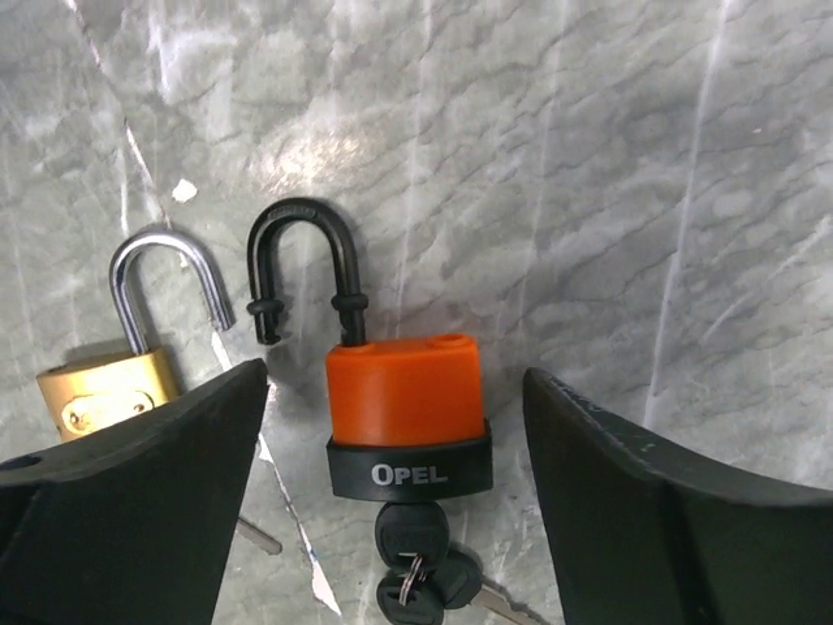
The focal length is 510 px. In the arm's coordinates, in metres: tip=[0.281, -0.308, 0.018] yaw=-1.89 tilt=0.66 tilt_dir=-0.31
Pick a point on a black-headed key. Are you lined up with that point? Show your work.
Black-headed key: pixel (423, 598)
Going straight down, the gripper lands at: (394, 376)
Error right in the picture ≈ 0.009 m
Error up in the picture ≈ -0.076 m
Picture right, in the arm's axes = (cos(yaw), sin(yaw)) = (cos(-1.89), sin(-1.89)) = (-0.314, -0.949)
Picture up, in the arm's axes = (-sin(yaw), cos(yaw)) = (0.949, -0.314)
Move = error right · picture right + error up · picture up = 0.009 · (-0.314, -0.949) + (-0.076) · (0.949, -0.314) = (-0.075, 0.015) m
Goal = tip + move = (0.281, -0.308) + (-0.075, 0.015) = (0.206, -0.293) m
Distance to move = √((-0.075)² + 0.015²) = 0.076 m
Lined up (within 0.02 m)? 0.076 ≥ 0.02, so no
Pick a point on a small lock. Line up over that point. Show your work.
Small lock: pixel (411, 436)
Going straight down, the gripper lands at: (394, 376)
Error right in the picture ≈ 0.006 m
Error up in the picture ≈ -0.011 m
Picture right, in the arm's axes = (cos(yaw), sin(yaw)) = (cos(-1.89), sin(-1.89)) = (-0.314, -0.949)
Picture up, in the arm's axes = (-sin(yaw), cos(yaw)) = (0.949, -0.314)
Move = error right · picture right + error up · picture up = 0.006 · (-0.314, -0.949) + (-0.011) · (0.949, -0.314) = (-0.012, -0.002) m
Goal = tip + move = (0.281, -0.308) + (-0.012, -0.002) = (0.269, -0.310) m
Distance to move = √((-0.012)² + (-0.002)²) = 0.012 m
Lined up to begin with (within 0.02 m)? 0.012 < 0.02, so yes
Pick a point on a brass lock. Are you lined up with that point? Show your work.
Brass lock: pixel (91, 393)
Going straight down, the gripper lands at: (394, 376)
Error right in the picture ≈ -0.090 m
Error up in the picture ≈ -0.006 m
Picture right, in the arm's axes = (cos(yaw), sin(yaw)) = (cos(-1.89), sin(-1.89)) = (-0.314, -0.949)
Picture up, in the arm's axes = (-sin(yaw), cos(yaw)) = (0.949, -0.314)
Move = error right · picture right + error up · picture up = -0.090 · (-0.314, -0.949) + (-0.006) · (0.949, -0.314) = (0.023, 0.087) m
Goal = tip + move = (0.281, -0.308) + (0.023, 0.087) = (0.304, -0.221) m
Distance to move = √(0.023² + 0.087²) = 0.090 m
Lined up (within 0.02 m)? 0.090 ≥ 0.02, so no
